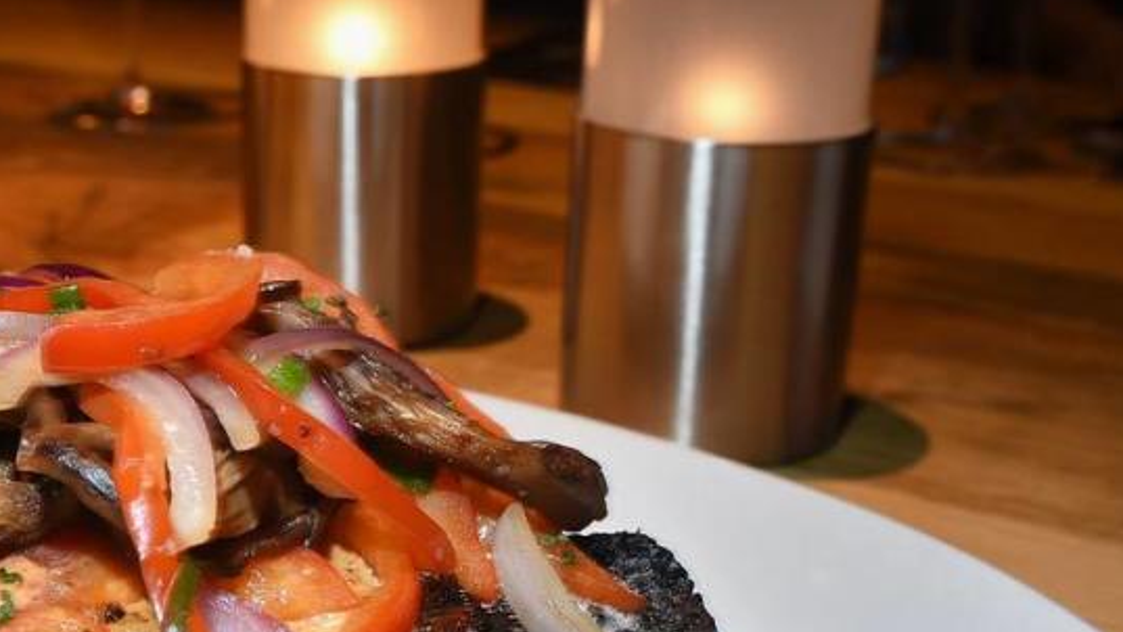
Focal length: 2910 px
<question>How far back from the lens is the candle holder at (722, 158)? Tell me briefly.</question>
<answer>About 622 millimeters from the camera.</answer>
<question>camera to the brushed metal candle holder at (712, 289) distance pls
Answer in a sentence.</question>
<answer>Its depth is about 630 millimeters.</answer>
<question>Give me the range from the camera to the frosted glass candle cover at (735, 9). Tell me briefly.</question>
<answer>Somewhere near 618 millimeters.</answer>
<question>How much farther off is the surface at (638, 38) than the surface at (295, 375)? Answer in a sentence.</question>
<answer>That's about 142 millimeters.</answer>
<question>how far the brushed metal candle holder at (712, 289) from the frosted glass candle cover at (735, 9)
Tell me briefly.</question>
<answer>Around 60 millimeters, point to point.</answer>
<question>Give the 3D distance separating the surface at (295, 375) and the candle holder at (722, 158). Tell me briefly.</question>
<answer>Approximately 170 millimeters.</answer>
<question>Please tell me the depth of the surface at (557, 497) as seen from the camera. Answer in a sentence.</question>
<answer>The depth is 496 millimeters.</answer>
